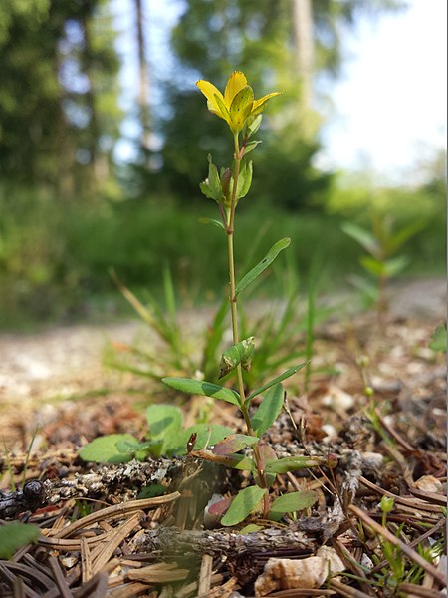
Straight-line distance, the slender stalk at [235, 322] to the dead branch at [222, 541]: 0.050 meters.
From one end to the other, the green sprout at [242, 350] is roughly 0.097 meters.
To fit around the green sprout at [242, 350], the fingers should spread 0.031 meters.
